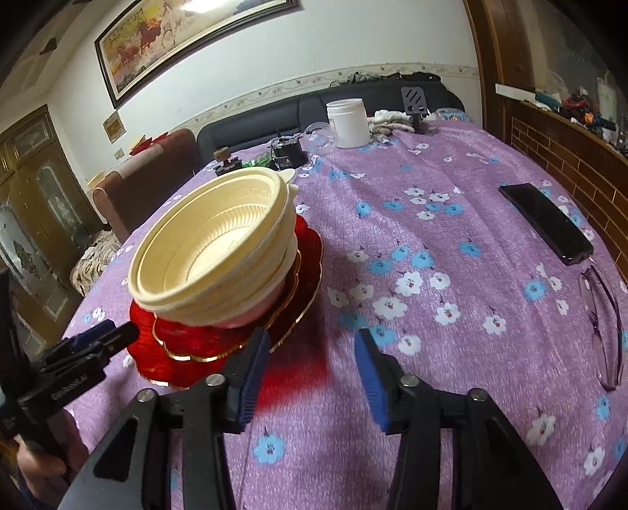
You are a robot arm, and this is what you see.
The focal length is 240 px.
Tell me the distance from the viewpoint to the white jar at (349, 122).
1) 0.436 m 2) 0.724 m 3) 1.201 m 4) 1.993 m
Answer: 1)
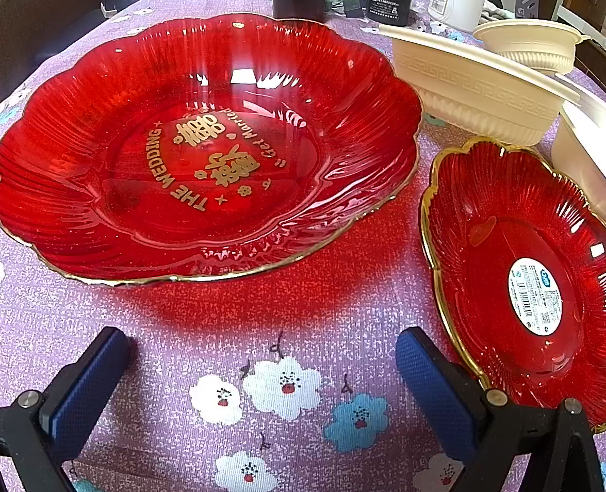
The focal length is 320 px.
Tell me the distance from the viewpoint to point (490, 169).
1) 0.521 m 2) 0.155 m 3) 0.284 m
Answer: 2)
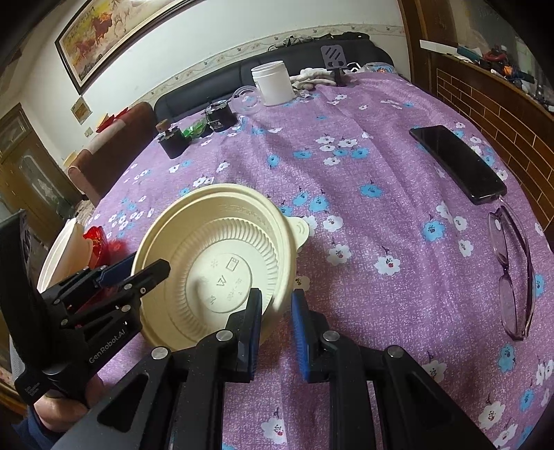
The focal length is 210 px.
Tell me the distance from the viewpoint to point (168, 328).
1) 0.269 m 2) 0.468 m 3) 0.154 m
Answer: 3)
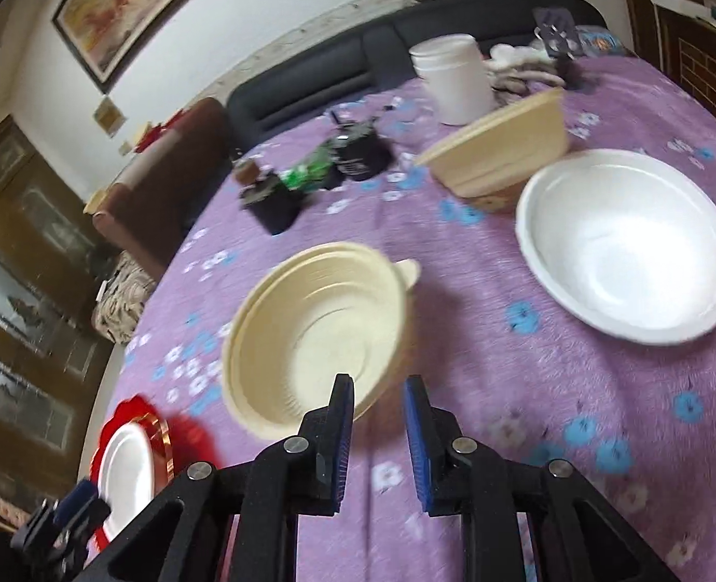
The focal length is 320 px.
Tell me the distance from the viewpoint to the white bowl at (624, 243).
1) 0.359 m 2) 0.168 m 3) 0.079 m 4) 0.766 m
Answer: 2)
